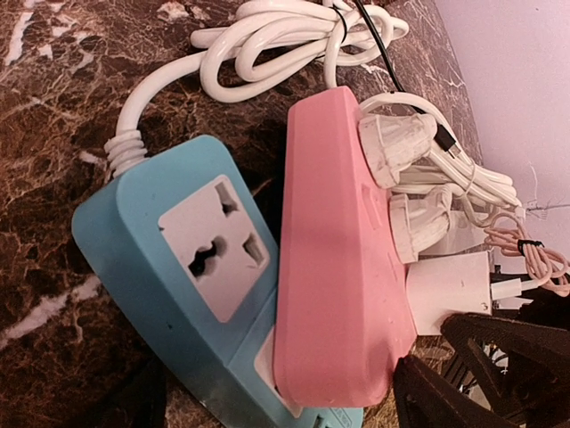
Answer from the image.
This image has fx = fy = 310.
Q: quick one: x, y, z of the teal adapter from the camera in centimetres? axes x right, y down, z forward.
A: [-2.5, 0.6, 7.3]
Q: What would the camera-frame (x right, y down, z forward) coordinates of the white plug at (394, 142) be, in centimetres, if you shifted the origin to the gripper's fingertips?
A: [4.6, -8.4, 2.4]
